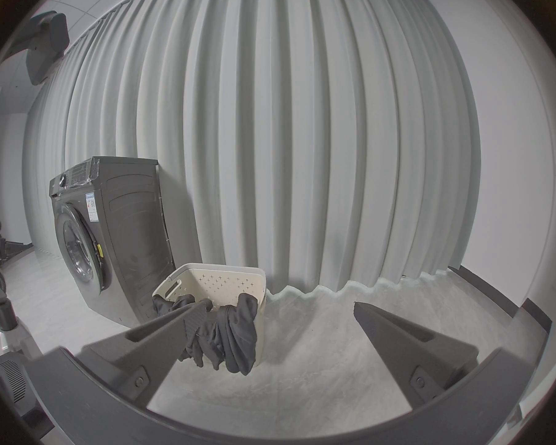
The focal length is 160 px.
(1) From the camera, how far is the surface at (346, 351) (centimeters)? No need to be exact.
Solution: About 55 centimeters.
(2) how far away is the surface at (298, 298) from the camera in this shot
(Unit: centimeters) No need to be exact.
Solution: About 93 centimeters.
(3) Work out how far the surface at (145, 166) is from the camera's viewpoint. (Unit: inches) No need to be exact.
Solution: About 25 inches.
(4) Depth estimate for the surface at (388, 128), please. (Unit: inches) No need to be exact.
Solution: About 27 inches.
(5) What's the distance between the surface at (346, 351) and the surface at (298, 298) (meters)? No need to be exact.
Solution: About 0.43 meters.
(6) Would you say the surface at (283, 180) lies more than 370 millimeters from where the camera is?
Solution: Yes.
